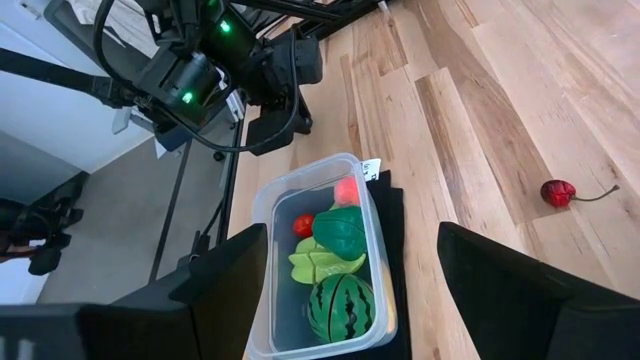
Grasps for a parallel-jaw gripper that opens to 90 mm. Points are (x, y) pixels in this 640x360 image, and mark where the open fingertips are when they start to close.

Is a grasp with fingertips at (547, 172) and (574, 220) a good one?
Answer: Yes

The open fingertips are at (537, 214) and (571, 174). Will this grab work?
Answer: Yes

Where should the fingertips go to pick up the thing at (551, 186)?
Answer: [[525, 194], [590, 196]]

